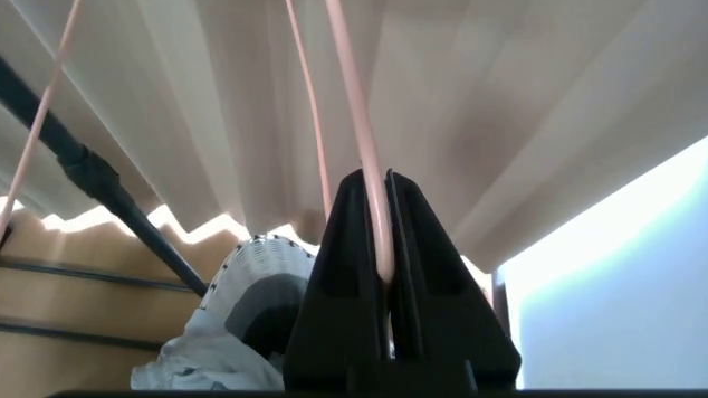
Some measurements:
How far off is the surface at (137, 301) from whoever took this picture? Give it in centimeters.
It's about 93.3 centimeters away.
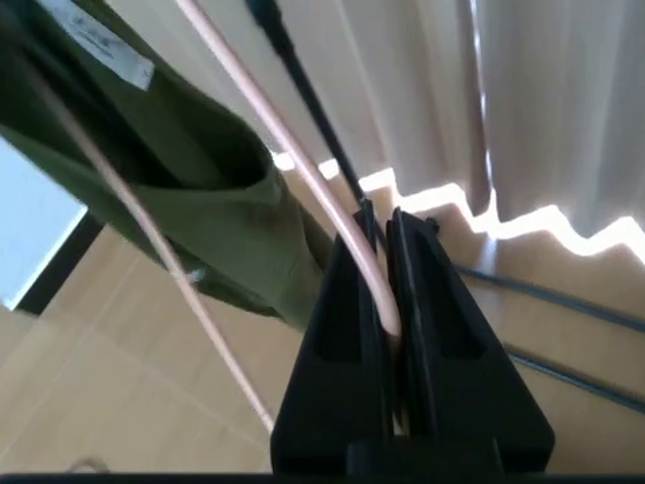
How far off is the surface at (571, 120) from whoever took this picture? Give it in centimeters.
It's about 71.8 centimeters away.
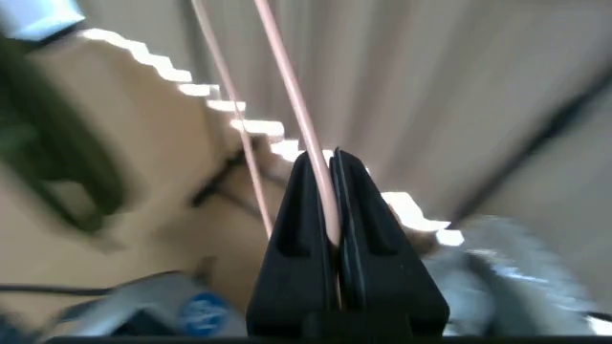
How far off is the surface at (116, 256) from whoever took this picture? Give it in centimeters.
It's about 100.0 centimeters away.
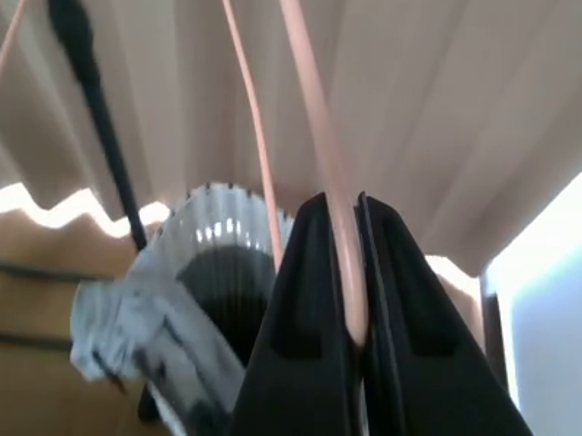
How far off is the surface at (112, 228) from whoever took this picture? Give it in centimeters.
It's about 110.7 centimeters away.
